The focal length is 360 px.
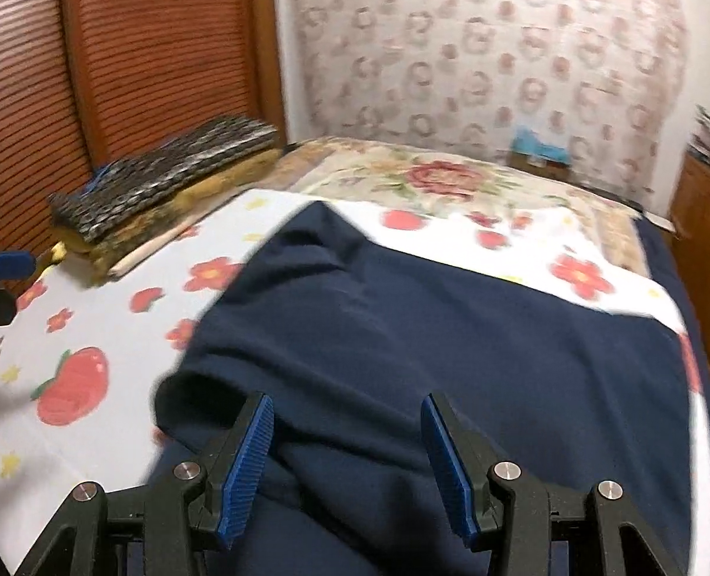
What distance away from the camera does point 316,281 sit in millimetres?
234

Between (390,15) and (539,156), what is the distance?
1.125 meters

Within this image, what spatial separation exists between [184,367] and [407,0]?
7.081ft

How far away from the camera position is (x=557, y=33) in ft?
4.307

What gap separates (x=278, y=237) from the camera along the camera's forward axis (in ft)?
0.805

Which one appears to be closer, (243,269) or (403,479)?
(403,479)

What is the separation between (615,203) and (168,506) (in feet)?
5.055

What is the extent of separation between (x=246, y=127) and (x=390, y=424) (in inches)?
17.78

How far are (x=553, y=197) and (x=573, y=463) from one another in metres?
1.198

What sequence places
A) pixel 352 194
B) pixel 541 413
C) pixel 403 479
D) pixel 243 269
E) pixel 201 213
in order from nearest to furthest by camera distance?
pixel 403 479 → pixel 541 413 → pixel 243 269 → pixel 201 213 → pixel 352 194

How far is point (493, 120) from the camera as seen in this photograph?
5.782ft

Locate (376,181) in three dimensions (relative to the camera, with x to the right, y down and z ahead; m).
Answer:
(0.072, -0.348, 1.162)

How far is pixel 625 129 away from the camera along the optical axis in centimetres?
140.2

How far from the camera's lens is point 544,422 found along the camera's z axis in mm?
164

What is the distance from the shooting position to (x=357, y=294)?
245 millimetres

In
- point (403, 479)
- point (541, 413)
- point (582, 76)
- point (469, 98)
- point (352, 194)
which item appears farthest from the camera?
point (469, 98)

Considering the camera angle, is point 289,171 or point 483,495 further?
point 289,171

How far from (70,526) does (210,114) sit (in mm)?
1296

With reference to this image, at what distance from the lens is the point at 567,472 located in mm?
138

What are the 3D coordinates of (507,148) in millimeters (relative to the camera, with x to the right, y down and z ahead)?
(853, -789, 1817)

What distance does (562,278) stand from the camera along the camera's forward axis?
0.306m

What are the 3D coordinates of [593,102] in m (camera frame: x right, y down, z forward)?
(1.249, -0.995, 1.428)
